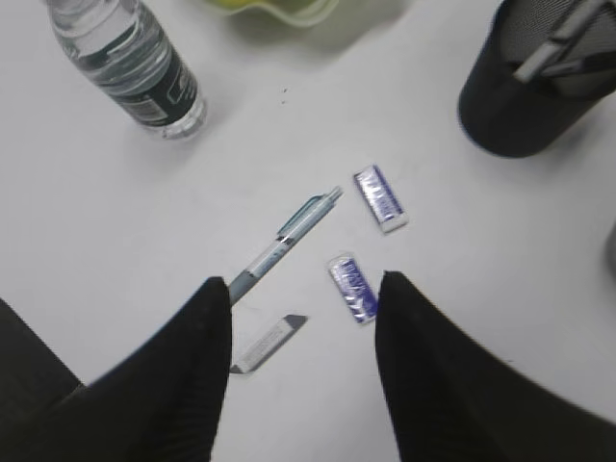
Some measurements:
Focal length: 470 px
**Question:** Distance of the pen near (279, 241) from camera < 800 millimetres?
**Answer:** yep

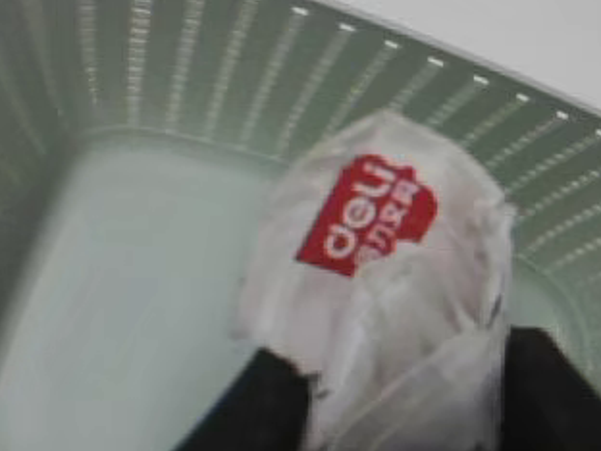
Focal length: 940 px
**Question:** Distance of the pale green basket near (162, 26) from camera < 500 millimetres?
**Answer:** yep

